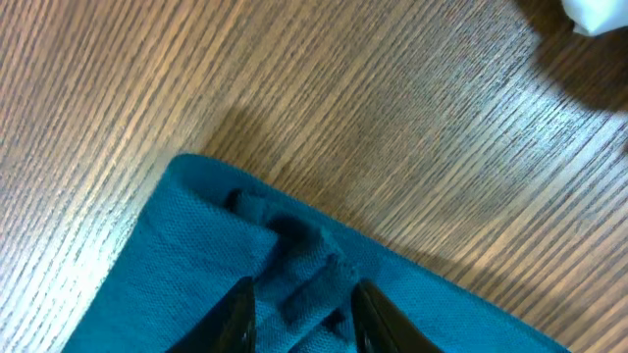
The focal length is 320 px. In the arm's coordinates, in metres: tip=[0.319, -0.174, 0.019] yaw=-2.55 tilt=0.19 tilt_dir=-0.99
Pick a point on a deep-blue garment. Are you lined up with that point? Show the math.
Deep-blue garment: pixel (223, 230)
Spot straight below the gripper: (310, 287)
Error right in the image ≈ -0.027 m
Error up in the image ≈ 0.015 m
Image right, in the arm's axes = (cos(yaw), sin(yaw)) = (cos(-2.55), sin(-2.55)) = (-0.830, -0.558)
Image up, in the arm's axes = (-sin(yaw), cos(yaw)) = (0.558, -0.830)
Move = error right · image right + error up · image up = -0.027 · (-0.830, -0.558) + 0.015 · (0.558, -0.830) = (0.031, 0.003) m
Goal = tip + move = (0.319, -0.174) + (0.031, 0.003) = (0.350, -0.171) m
Distance to move = √(0.031² + 0.003²) = 0.031 m
Lined up (within 0.02 m)? 0.031 ≥ 0.02, so no
